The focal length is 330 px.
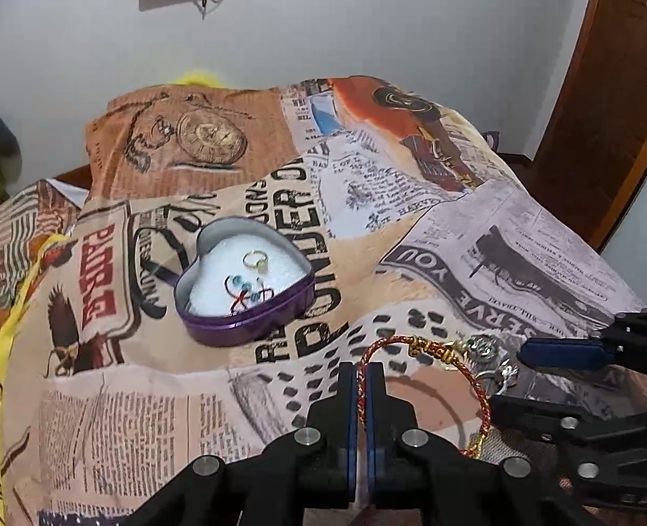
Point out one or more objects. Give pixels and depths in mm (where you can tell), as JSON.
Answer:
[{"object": "gold ring", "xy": [257, 260]}, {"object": "purple heart tin", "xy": [246, 320], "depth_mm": 209}, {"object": "red-and-gold bracelet", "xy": [419, 350]}]

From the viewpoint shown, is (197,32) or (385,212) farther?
(197,32)

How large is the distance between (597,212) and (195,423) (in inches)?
83.83

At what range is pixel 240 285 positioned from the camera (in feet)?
0.76

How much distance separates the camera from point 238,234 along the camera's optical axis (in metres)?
0.27

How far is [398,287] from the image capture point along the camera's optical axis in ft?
0.70

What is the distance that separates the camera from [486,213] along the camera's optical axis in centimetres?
31.8

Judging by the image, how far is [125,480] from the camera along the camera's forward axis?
5.14 inches

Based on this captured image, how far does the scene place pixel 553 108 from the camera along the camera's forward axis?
5.151 feet

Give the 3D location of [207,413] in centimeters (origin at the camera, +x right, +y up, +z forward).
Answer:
(-7.4, -9.0, 17.7)

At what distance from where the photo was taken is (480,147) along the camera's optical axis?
0.58 meters

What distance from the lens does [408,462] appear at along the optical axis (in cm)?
6.8

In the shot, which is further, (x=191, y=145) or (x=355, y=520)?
(x=191, y=145)

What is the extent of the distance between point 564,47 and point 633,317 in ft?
7.48

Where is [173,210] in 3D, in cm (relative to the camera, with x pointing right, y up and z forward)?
(-17.4, 6.2, 34.5)

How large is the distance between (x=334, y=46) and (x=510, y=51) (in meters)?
1.04

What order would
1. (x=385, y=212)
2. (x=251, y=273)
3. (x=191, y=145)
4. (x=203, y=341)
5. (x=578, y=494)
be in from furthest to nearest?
(x=191, y=145) > (x=385, y=212) > (x=251, y=273) > (x=203, y=341) > (x=578, y=494)

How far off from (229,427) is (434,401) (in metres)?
0.12
